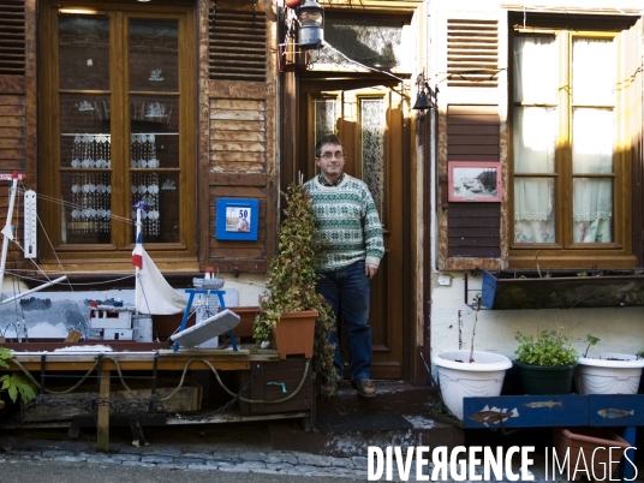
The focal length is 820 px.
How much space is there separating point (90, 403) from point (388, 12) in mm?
3749

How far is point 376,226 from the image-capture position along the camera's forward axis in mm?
6118

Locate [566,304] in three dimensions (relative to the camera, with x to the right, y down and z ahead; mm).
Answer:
(1903, 491, 6412)

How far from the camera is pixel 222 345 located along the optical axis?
5725 millimetres

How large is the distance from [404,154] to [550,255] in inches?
58.4

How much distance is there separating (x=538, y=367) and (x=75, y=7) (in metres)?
4.38

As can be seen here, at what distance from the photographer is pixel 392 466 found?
5.60m

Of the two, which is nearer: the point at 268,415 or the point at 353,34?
the point at 268,415

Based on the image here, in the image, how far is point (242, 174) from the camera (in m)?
6.20

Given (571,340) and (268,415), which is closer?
(268,415)

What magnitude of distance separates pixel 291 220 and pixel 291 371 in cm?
109

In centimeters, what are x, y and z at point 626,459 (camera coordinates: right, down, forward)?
(213, 152, 576)

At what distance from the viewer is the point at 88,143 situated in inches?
248

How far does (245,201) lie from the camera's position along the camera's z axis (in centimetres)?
617

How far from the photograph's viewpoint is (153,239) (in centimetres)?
637

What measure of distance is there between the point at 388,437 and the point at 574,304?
1860 millimetres

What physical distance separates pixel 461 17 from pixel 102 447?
4.17m

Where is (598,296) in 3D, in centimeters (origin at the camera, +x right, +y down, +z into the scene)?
(215, 42, 639)

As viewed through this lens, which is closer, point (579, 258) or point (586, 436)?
point (586, 436)

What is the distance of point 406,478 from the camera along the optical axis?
5439 mm

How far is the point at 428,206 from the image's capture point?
6495mm
